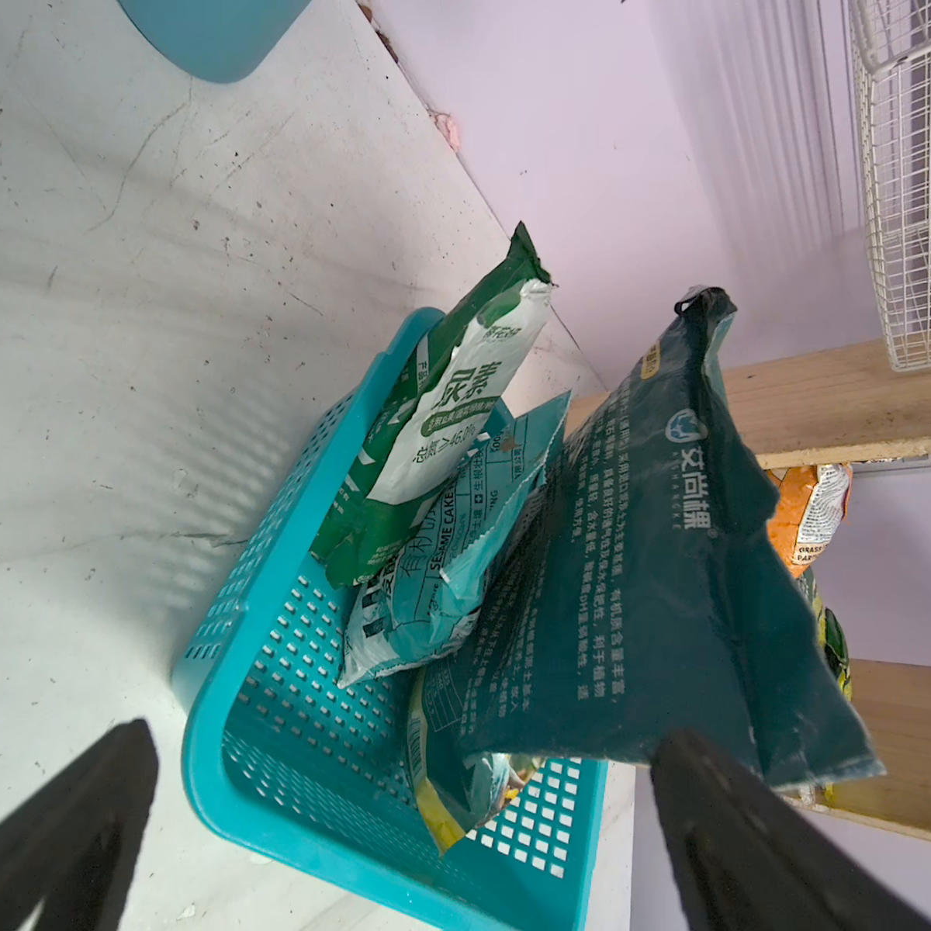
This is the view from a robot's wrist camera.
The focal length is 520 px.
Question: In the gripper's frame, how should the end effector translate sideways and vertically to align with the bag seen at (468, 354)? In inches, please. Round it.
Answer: 1 right, 1 up

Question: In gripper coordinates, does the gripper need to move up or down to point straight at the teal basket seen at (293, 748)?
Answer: down

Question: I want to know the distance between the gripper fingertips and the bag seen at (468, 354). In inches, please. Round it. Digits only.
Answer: 6

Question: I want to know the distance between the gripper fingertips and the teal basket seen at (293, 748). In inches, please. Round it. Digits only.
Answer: 10

